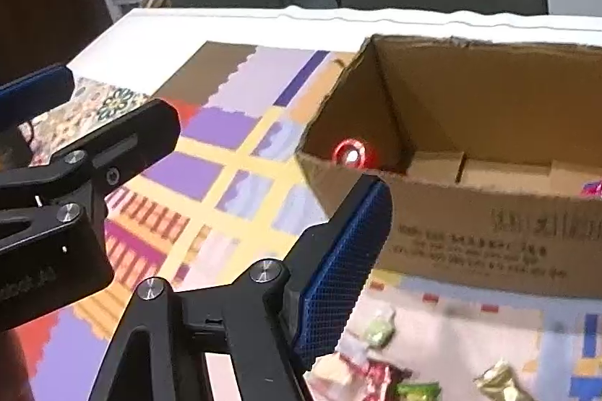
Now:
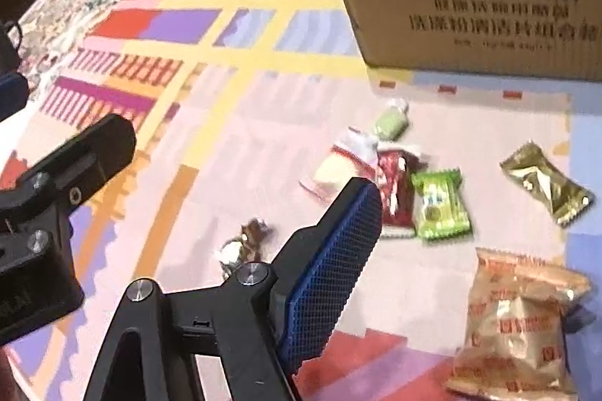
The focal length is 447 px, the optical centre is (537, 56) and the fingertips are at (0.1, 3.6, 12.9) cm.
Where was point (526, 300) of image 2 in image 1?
out of view
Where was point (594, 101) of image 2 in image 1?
[565, 318]
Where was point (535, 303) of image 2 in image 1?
out of view
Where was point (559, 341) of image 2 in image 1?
out of view
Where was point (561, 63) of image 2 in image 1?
[535, 286]
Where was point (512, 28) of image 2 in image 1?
[486, 265]
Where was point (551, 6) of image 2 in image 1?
[520, 256]
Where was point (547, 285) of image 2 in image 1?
out of view
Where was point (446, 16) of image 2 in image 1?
[425, 250]
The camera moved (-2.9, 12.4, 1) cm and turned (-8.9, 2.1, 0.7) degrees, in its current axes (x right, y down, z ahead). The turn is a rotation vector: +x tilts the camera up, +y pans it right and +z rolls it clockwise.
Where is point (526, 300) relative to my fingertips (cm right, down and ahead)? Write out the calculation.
In image 1: out of view, so can't triangulate
Estimated depth ≈ 18.6 cm
Right of the camera ≈ -0.5 cm
Down from the camera ≈ 11.4 cm
From the fingertips = (right, down, depth) − fingertips = (-0.5, 11.4, 18.6) − (0.1, 3.6, 12.9) = (-0.6, 7.8, 5.7) cm
Between the fingers? no
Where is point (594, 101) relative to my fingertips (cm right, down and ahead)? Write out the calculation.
In image 1: (565, 318)
Lens distortion: too large to triangulate
Estimated depth ≈ 32.8 cm
Right of the camera = (x − centre x) × depth ÷ focal length = (594 − 537) × 32.8 ÷ 447 = 4.2 cm
Down from the camera = (y − centre y) × depth ÷ focal length = (101 − 56) × 32.8 ÷ 447 = 3.3 cm
From the fingertips = (right, down, depth) − fingertips = (4.2, 3.3, 32.8) − (0.1, 3.6, 12.9) = (4.1, -0.3, 19.9) cm
Between the fingers? no
